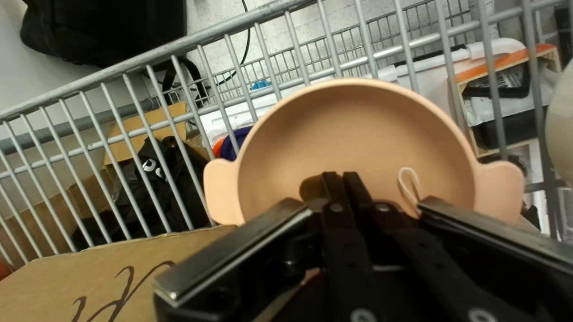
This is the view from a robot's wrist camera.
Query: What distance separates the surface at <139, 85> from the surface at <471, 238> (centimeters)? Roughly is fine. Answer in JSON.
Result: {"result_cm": 98}
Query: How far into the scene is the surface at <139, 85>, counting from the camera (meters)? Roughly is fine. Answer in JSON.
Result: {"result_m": 0.93}
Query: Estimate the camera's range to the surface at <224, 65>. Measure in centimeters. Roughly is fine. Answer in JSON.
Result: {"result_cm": 93}
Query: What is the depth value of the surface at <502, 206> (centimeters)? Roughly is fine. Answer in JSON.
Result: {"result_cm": 14}
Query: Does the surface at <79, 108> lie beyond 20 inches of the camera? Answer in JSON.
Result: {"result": true}
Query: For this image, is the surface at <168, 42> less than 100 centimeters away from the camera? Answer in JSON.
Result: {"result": true}
